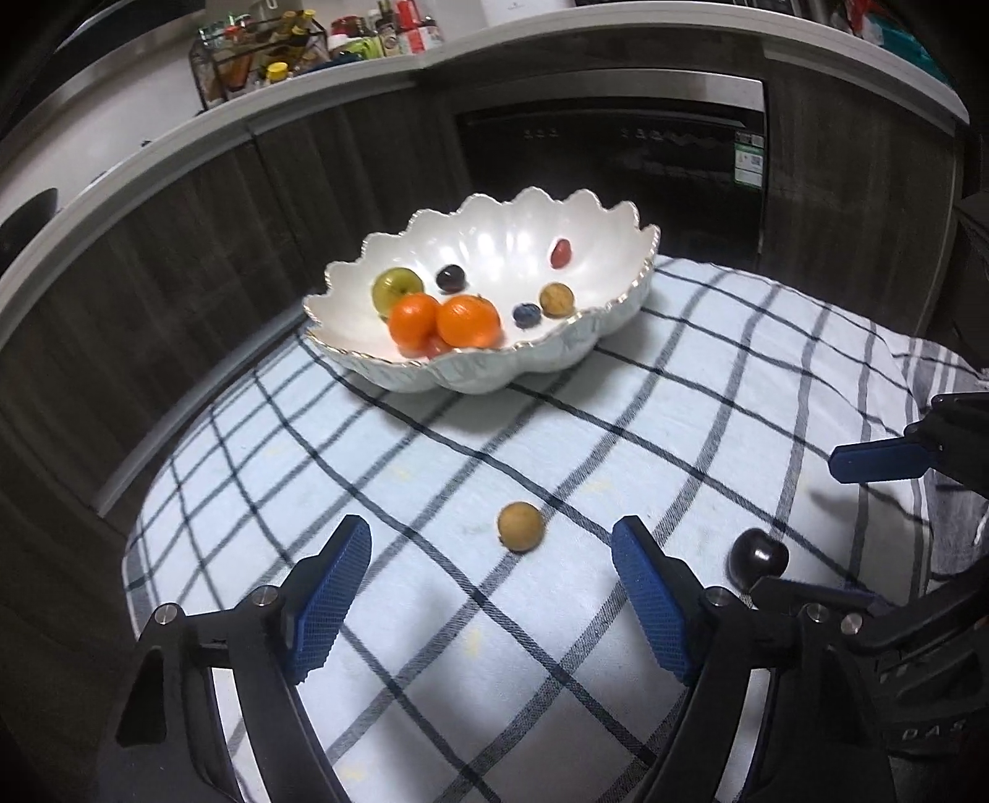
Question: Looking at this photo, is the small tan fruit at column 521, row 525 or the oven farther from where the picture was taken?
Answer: oven

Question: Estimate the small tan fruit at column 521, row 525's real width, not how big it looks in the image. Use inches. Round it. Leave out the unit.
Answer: 1

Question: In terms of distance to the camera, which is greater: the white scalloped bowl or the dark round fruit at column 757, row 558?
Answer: white scalloped bowl

